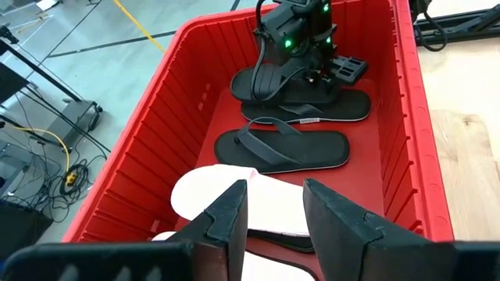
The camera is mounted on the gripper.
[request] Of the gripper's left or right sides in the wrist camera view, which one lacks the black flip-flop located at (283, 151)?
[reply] left
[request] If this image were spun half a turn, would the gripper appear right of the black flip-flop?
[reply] yes
